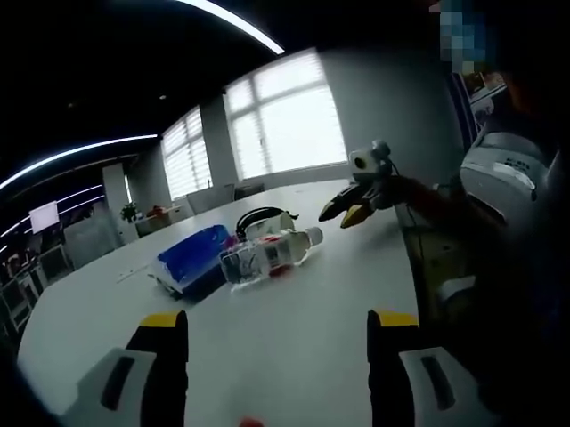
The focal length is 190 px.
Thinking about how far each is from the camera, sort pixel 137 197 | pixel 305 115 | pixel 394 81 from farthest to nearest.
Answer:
pixel 137 197 → pixel 305 115 → pixel 394 81

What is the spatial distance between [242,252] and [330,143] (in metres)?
2.376

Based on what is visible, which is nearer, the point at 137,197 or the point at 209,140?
the point at 209,140

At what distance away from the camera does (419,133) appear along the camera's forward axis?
1598mm

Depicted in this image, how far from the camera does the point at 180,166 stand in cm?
378.8

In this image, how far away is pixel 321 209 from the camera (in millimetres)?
652

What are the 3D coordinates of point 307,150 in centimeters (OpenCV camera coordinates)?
(33.9, -103.4, 244.2)

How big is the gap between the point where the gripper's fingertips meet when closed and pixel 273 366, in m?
0.071

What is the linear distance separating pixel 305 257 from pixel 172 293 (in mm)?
247

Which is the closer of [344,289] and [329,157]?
[344,289]

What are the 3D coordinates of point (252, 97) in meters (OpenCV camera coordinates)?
(-0.489, -2.061, 2.491)

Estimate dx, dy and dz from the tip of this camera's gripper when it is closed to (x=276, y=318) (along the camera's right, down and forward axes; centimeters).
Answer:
(-0.5, 5.3, 6.7)

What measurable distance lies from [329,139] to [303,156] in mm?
446

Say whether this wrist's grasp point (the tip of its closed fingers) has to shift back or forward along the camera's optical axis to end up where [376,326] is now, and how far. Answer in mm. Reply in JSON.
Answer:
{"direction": "back", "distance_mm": 46}

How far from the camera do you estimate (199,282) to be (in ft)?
0.844

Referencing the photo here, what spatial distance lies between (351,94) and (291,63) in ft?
3.434

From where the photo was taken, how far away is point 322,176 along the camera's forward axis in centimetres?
246.6

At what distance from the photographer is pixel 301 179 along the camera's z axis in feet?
8.620

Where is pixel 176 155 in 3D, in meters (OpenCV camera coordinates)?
(-2.519, -1.676, 3.744)

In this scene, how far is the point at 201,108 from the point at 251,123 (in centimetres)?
131.6

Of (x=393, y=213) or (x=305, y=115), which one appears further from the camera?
(x=305, y=115)

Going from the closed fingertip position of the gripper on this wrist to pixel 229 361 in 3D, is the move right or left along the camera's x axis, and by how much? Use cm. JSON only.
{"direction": "left", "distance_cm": 4.8}

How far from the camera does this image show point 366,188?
0.355 meters

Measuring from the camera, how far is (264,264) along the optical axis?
0.896ft

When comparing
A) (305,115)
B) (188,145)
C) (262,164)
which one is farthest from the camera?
(188,145)

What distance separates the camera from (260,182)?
2.975m

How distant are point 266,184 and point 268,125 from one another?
3.068 feet
